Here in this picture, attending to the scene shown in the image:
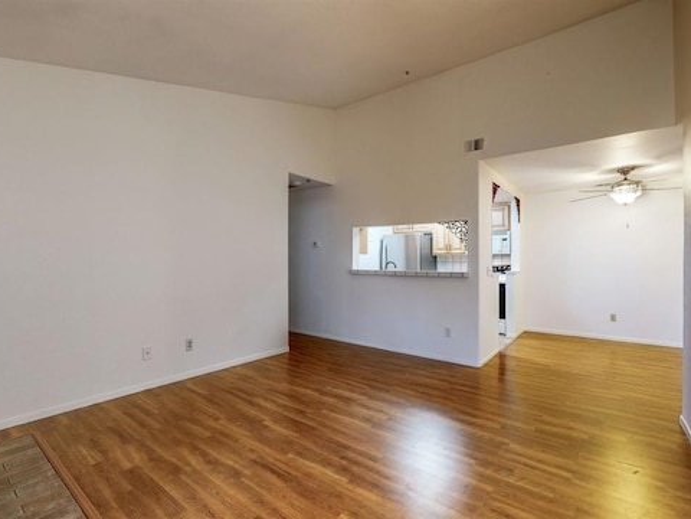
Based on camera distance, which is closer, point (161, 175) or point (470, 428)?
point (470, 428)

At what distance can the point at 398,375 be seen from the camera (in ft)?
13.2

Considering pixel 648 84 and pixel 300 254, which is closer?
pixel 648 84

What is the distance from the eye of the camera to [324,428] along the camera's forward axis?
2814mm

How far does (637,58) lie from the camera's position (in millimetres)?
3179

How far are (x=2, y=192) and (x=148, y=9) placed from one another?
1743 mm

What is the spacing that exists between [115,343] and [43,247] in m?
1.00

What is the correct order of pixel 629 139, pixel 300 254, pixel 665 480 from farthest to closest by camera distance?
pixel 300 254 → pixel 629 139 → pixel 665 480

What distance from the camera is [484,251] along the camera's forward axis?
14.2 feet

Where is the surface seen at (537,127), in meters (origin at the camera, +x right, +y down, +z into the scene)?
(1.84, -1.26, 3.71)

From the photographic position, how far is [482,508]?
192 cm

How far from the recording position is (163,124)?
378 centimetres

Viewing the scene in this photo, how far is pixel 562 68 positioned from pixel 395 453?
11.8 feet

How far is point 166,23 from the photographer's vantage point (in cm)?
290

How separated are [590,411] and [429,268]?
2.67 m

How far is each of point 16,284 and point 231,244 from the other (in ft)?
6.15

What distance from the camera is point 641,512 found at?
1884 millimetres

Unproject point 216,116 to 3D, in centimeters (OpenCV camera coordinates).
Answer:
(-139, -154, 419)

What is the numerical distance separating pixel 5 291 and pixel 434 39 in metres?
4.10

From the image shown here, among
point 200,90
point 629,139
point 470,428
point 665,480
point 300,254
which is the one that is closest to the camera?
point 665,480

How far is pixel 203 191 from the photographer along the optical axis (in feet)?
13.5

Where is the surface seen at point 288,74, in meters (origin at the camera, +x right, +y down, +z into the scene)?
(-0.59, -1.91, 4.01)

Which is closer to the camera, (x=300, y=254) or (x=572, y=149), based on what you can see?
(x=572, y=149)
